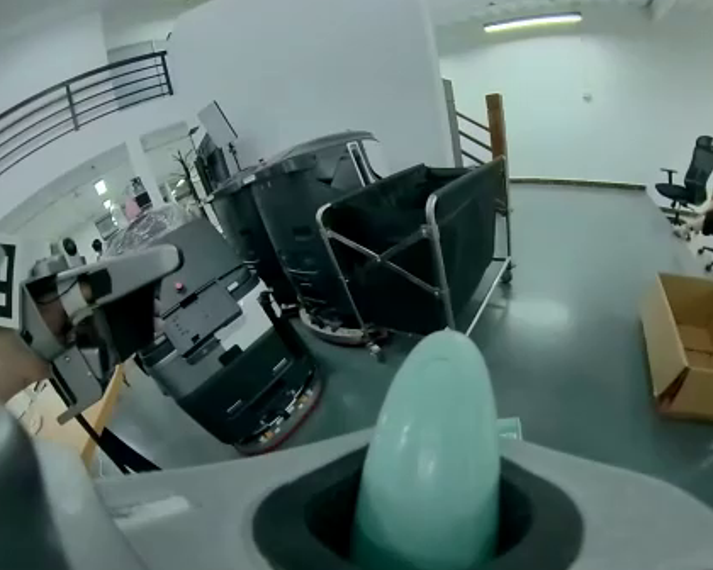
What's the camera-distance offset of the spot at pixel [270, 302] beyond the black cart at pixel [416, 262]? 0.23 m
Of the two, the spot at pixel [520, 68] and the spot at pixel [637, 233], which is closest to the camera? the spot at pixel [637, 233]
please estimate depth for the spot at pixel [379, 197] 1.20 m
Is the spot at pixel [247, 146] nearer the camera than the spot at pixel [486, 151], or is it the reverse? the spot at pixel [247, 146]
i need the depth for the spot at pixel [352, 329] 1.47 m
Calculate the distance from the black cart at pixel [416, 262] to the spot at pixel [486, 151]. 2.84 m
